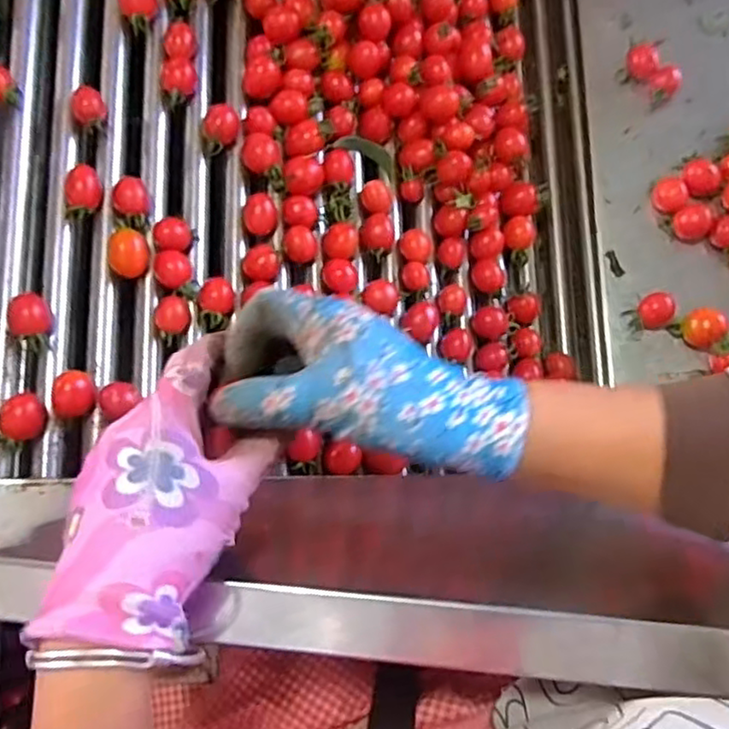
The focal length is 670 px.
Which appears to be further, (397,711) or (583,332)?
(583,332)

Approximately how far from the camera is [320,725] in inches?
17.72

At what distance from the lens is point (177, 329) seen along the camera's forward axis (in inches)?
18.84

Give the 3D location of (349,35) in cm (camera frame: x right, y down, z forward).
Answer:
(-1.2, -27.1, 56.5)

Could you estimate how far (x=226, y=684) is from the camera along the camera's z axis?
0.481 metres

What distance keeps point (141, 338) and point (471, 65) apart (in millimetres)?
349

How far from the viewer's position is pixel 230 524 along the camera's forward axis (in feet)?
0.989

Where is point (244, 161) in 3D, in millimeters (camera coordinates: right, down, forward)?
(-93, -157, 526)

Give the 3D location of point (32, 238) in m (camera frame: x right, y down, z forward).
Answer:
(-0.240, -0.091, 0.487)

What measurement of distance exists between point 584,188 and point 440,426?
402mm

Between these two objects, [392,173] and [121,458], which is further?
[392,173]

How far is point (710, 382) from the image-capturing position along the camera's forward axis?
31.5 cm

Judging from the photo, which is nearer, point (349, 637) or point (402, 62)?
point (349, 637)

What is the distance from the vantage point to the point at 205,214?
1.701 ft

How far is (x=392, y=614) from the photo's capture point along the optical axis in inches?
12.57

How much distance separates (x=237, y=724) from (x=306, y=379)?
294mm

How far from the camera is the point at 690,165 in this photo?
538 mm

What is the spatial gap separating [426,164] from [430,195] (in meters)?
0.030

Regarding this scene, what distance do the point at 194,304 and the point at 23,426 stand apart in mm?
143

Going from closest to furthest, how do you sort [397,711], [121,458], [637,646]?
[121,458], [637,646], [397,711]

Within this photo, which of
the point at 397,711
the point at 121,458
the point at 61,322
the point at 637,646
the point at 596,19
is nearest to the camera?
the point at 121,458

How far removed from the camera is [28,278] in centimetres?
47.7

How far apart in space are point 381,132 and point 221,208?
0.147 metres
